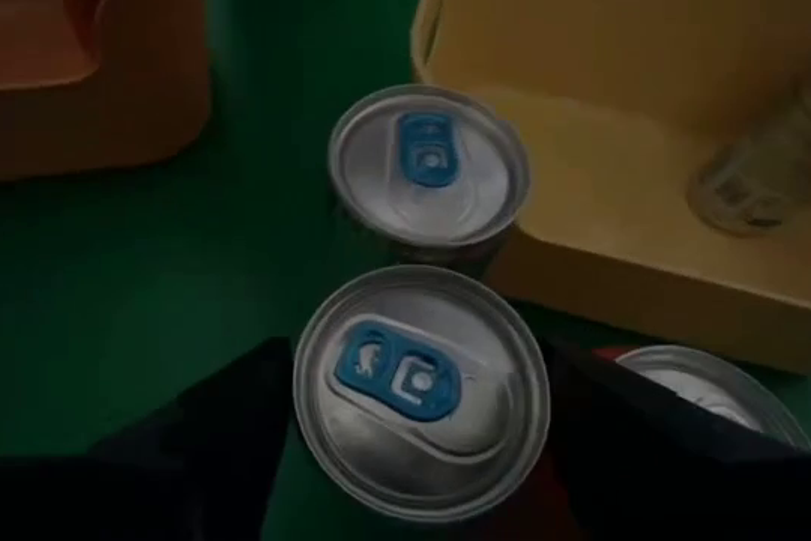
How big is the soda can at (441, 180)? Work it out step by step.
Real size: about 5.2 cm
Edges: (349, 111), (506, 229)
Size in the image = sqrt((506 - 349)^2 + (229 - 111)^2) = 196 px
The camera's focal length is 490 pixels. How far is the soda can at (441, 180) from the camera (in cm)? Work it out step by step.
Depth = focal length * real size / size in the image = 490 * 5.2 / 196 = 13.0 cm
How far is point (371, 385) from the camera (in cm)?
9.9
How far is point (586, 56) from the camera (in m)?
0.292
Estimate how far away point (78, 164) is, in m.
0.256
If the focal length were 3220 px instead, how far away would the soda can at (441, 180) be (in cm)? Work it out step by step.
Depth = focal length * real size / size in the image = 3220 * 5.2 / 196 = 85.4 cm
